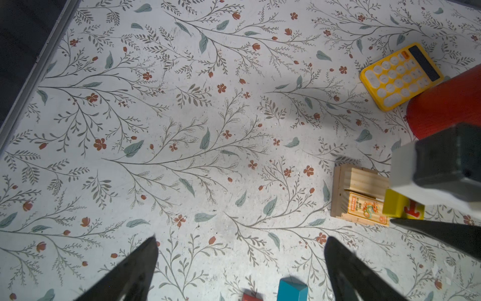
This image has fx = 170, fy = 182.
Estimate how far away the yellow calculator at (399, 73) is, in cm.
30.1
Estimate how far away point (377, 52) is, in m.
0.340
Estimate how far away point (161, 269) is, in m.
0.232
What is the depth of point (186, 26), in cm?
31.7
